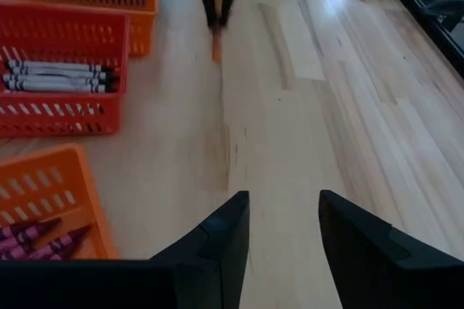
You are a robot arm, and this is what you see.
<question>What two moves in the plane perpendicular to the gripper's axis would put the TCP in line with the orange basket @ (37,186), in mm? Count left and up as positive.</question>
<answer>148, -26</answer>
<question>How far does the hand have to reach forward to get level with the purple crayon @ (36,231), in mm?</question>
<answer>59</answer>
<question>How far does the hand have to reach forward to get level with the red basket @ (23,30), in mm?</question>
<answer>172</answer>
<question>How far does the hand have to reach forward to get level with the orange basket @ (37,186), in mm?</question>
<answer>62</answer>
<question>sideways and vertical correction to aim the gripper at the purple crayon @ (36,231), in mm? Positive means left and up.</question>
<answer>155, -57</answer>
